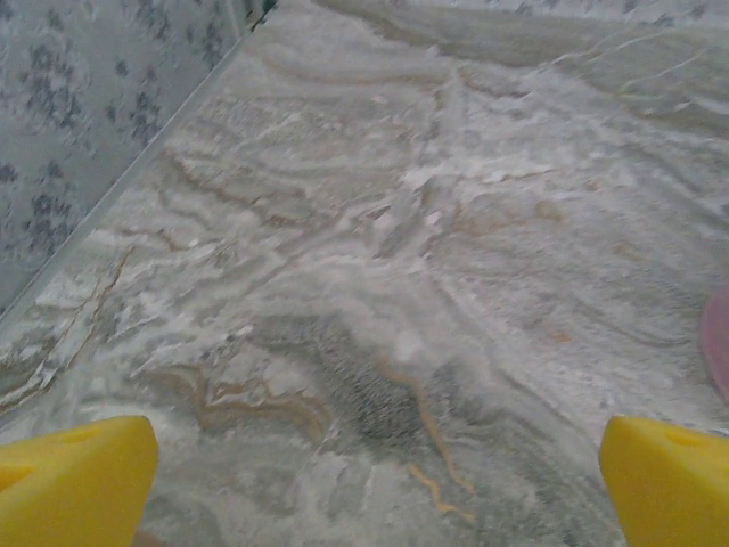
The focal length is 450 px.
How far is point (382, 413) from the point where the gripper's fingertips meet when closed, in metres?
0.086

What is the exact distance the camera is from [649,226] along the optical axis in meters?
0.228

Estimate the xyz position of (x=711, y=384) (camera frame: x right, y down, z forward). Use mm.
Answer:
(138, 44, 178)

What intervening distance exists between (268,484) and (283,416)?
2.5 cm

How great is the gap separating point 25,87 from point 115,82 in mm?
69

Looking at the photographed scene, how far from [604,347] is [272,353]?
0.142 metres

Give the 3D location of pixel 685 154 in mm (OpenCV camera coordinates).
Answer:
(184, -70, 259)

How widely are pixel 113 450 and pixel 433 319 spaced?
0.467 feet

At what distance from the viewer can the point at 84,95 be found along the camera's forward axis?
11.56 inches

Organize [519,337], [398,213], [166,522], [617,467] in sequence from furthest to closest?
[398,213]
[519,337]
[166,522]
[617,467]

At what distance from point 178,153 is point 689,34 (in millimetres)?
384

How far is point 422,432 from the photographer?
0.563ft

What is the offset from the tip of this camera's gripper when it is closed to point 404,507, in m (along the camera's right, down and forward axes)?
(0.011, 0.047, 0.064)

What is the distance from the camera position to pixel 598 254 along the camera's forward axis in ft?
0.716

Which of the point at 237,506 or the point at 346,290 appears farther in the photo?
the point at 346,290

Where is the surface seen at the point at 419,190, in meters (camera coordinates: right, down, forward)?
(0.028, -0.046, 0.249)

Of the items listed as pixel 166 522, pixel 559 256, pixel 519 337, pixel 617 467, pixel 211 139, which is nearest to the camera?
pixel 617 467

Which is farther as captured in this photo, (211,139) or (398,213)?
(211,139)

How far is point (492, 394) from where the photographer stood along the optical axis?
0.588ft

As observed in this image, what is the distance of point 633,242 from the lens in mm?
222

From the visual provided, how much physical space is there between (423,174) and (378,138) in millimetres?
42

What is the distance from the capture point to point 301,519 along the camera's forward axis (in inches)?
6.13

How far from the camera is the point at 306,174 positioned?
0.853 ft

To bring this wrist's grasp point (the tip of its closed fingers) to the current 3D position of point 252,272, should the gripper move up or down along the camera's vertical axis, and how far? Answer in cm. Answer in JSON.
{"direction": "up", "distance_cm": 3.6}

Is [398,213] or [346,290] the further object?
[398,213]

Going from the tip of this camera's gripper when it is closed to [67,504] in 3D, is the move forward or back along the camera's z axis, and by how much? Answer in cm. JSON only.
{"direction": "back", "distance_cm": 2.4}

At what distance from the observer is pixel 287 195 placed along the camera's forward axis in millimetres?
250
